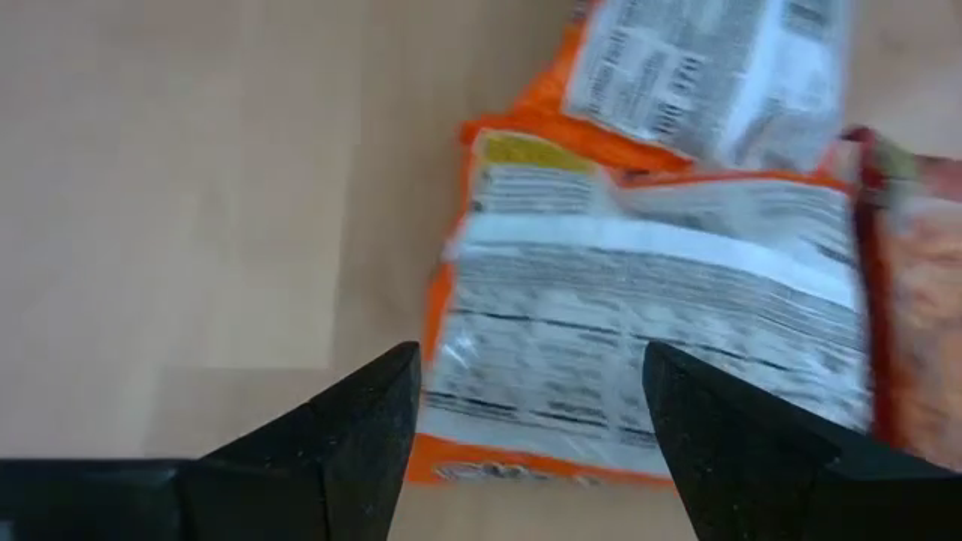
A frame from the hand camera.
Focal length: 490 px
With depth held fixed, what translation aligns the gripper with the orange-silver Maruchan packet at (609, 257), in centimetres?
2.0 centimetres to the right; 1.9 centimetres up

